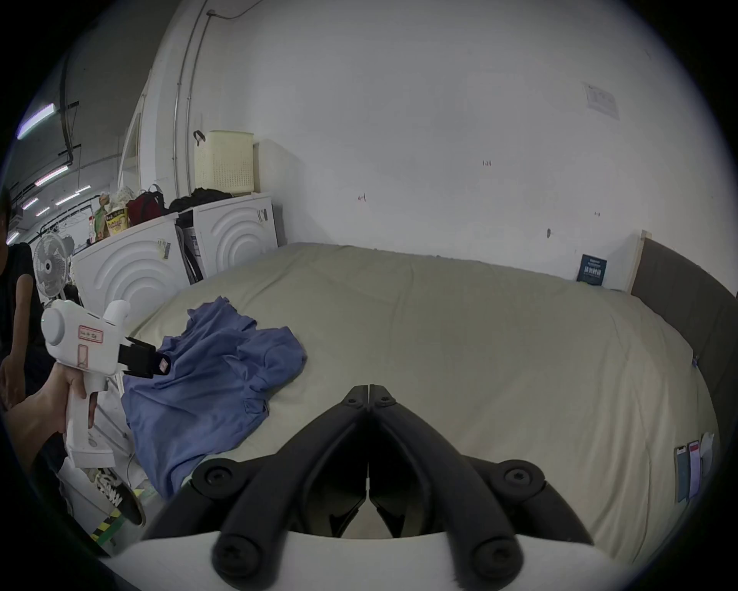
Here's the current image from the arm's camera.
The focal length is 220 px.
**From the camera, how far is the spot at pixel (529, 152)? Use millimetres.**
669mm from the camera.

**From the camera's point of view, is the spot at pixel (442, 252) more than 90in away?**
no

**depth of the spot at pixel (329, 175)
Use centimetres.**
The depth is 113.7cm.

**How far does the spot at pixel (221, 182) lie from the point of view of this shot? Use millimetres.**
About 1054mm from the camera.

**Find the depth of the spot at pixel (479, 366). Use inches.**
I'd say 13.9in.

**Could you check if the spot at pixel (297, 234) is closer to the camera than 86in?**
yes

